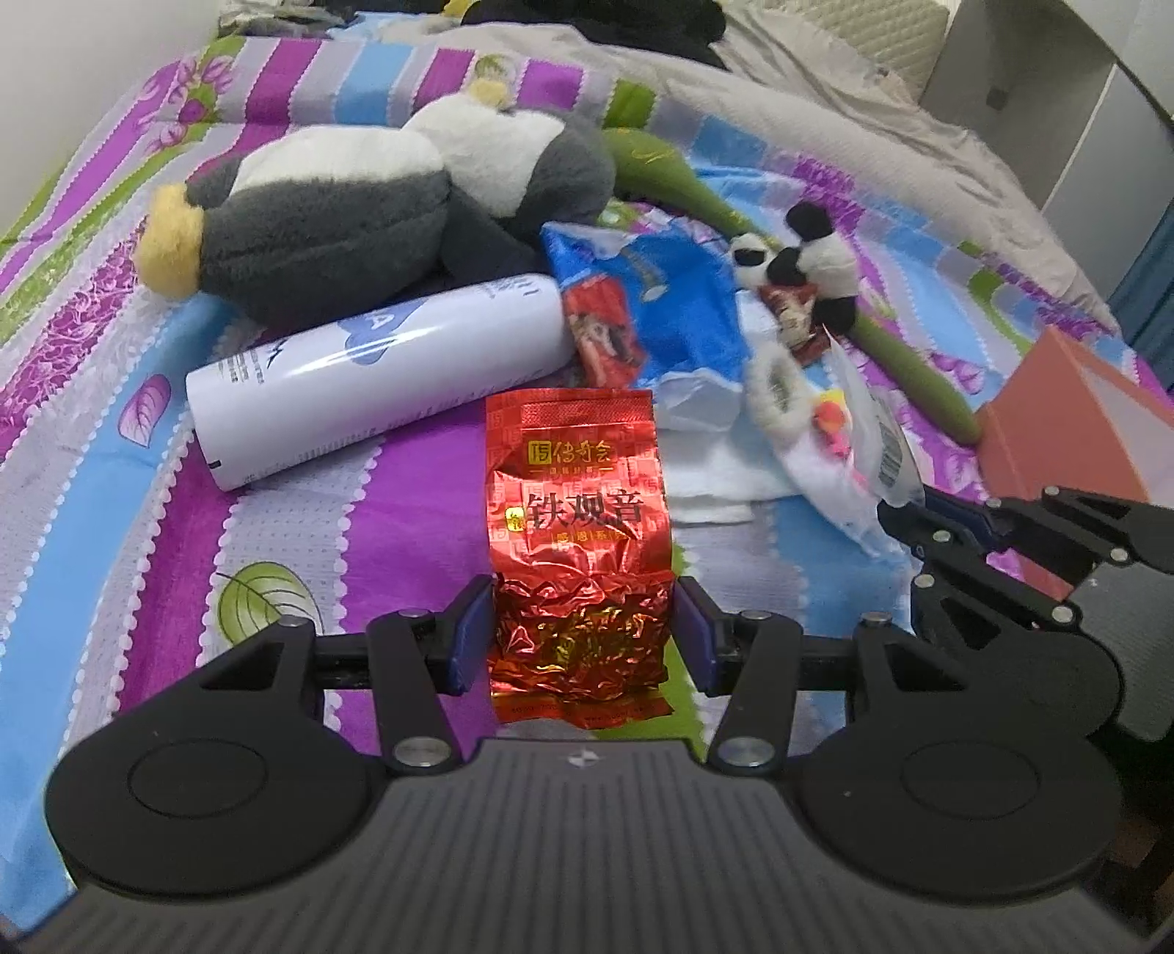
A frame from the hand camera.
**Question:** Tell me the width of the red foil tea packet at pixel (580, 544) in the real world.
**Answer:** 2 inches.

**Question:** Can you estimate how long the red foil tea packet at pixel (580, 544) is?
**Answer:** 4 inches.

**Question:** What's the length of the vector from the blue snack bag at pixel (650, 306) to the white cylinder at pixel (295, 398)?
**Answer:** 8 inches.

